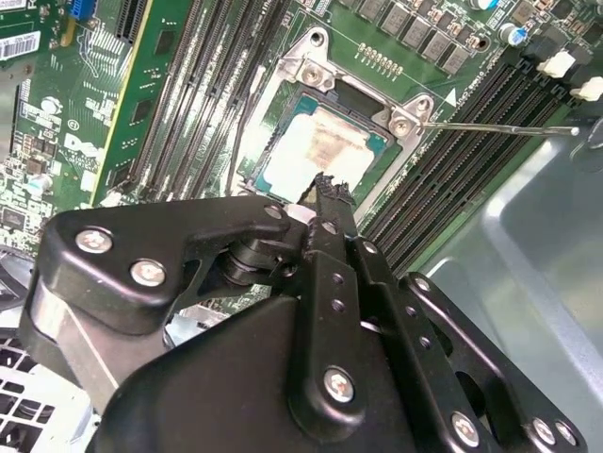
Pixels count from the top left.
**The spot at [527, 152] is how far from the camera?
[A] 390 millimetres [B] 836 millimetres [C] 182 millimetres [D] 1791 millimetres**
C

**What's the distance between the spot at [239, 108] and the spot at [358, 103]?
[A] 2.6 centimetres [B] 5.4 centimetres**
B

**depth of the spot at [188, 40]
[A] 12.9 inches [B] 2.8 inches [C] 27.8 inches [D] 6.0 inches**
D

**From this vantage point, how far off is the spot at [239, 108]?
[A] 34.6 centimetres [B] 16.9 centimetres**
B

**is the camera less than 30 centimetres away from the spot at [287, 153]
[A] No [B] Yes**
B

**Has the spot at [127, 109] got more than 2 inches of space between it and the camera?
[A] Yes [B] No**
A

